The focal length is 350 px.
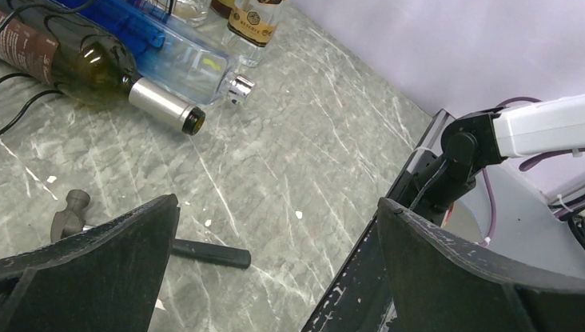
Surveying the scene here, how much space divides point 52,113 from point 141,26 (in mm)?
126

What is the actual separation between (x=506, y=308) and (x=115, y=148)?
360mm

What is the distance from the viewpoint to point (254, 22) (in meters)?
0.473

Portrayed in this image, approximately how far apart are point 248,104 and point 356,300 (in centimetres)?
28.2

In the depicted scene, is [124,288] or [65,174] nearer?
[124,288]

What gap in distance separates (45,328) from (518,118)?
1.458 feet

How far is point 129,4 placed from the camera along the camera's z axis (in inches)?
15.33

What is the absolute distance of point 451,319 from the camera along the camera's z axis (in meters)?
0.083

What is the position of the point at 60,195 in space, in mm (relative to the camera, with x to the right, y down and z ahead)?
(-201, 26, 296)

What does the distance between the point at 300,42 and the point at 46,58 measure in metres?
0.438

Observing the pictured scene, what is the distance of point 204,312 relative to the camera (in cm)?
29.1

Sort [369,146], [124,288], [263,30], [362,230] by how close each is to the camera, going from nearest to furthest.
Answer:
[124,288] < [362,230] < [263,30] < [369,146]

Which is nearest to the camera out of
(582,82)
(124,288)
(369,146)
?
(124,288)

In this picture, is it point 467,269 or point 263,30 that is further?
point 263,30

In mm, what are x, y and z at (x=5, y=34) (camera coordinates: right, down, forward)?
(-250, -114, 295)

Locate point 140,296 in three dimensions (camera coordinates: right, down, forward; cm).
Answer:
(-5.0, 4.3, 11.2)

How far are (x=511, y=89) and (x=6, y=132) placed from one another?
0.766 meters

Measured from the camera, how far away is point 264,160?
0.424 metres

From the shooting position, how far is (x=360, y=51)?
760 millimetres

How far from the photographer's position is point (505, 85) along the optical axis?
653mm

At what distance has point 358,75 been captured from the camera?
2.178 feet

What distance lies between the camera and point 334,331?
330mm

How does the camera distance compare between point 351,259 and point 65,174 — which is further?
point 351,259
